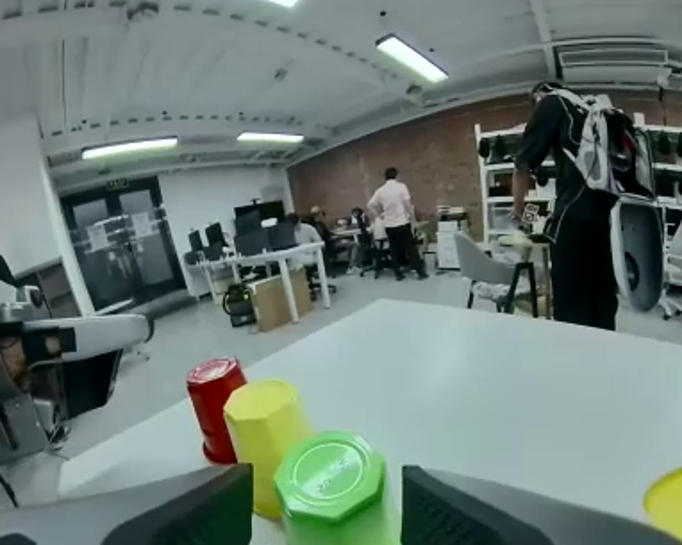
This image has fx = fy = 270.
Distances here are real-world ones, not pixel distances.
Between the spot at pixel (195, 265) and the spot at pixel (416, 322), the distance is 16.5 feet.
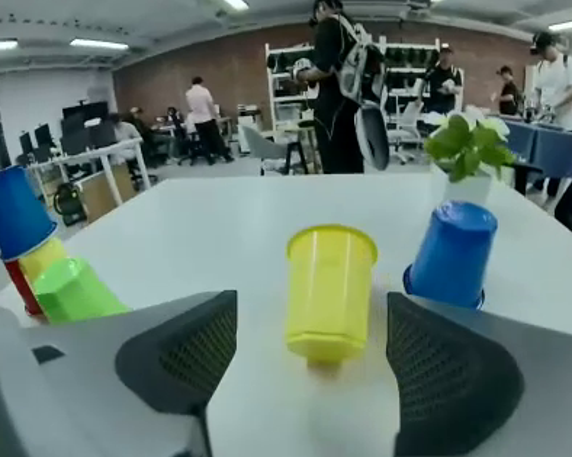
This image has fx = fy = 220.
Between the spot at pixel (474, 81) and the spot at pixel (446, 256), the distance is 16.1 feet.
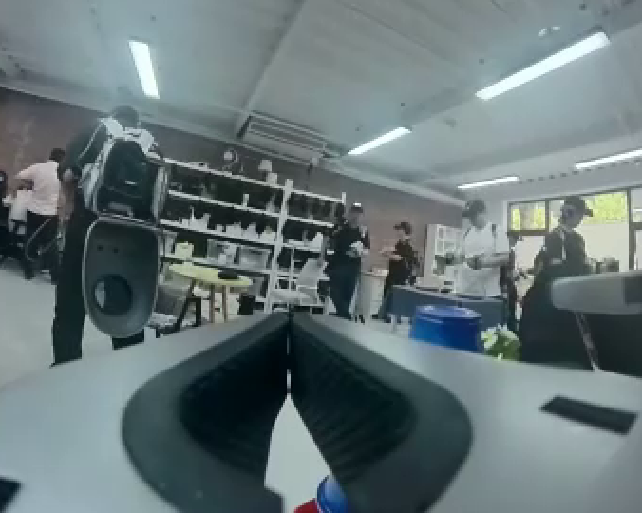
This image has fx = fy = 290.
Between the spot at pixel (365, 38) and the spot at pixel (354, 263), the distance is 7.9 feet.
